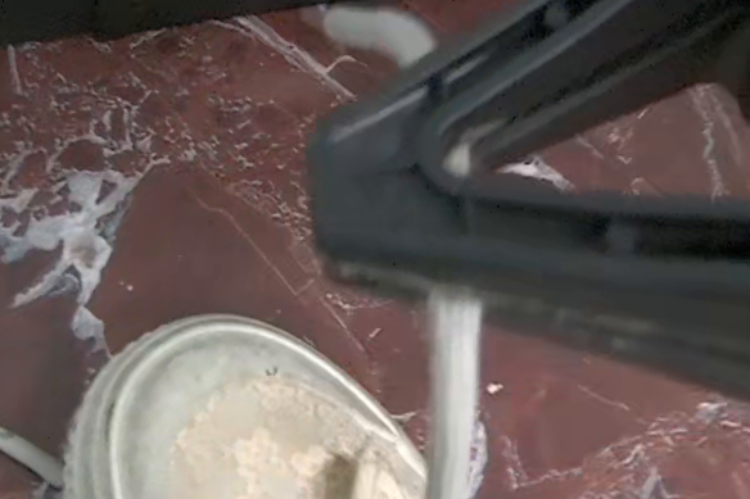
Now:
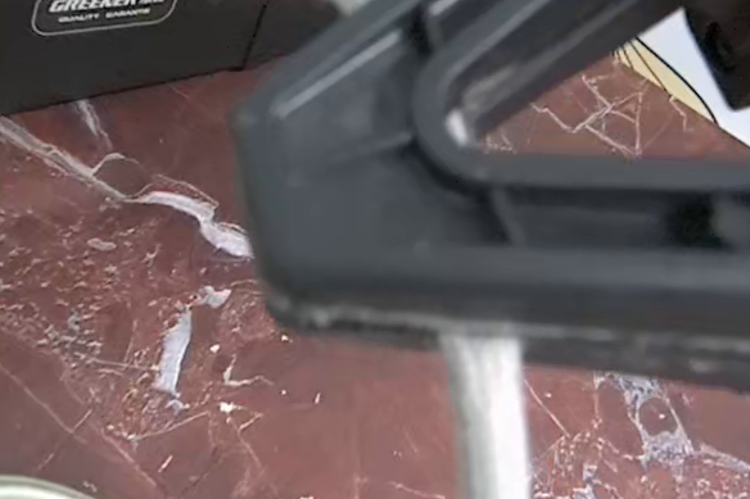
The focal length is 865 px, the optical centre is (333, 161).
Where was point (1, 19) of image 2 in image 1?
out of view
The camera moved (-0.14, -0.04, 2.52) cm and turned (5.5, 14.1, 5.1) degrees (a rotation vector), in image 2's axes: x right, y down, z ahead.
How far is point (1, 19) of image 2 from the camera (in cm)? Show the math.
Same point in image 1: out of view, so can't triangulate
Estimated depth ≈ 30.7 cm
